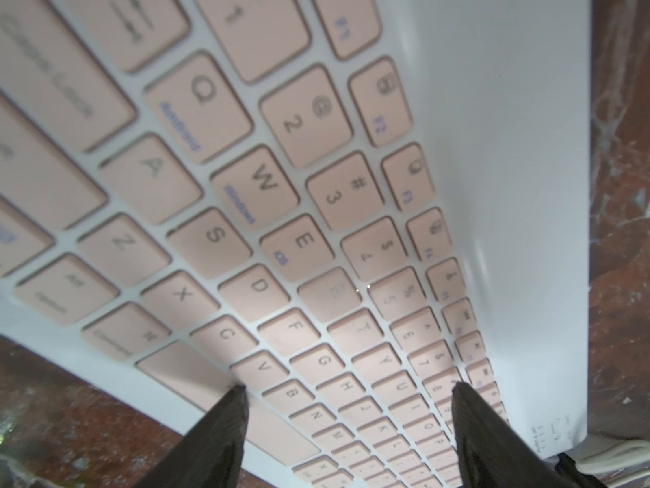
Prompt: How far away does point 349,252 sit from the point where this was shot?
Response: It's about 6.9 centimeters away.

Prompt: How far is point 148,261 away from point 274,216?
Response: Estimated: 3.2 centimeters.

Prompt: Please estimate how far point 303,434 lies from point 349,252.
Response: It comes to 8.1 centimeters.

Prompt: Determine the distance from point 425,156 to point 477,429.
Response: About 7.0 centimeters, straight-line.

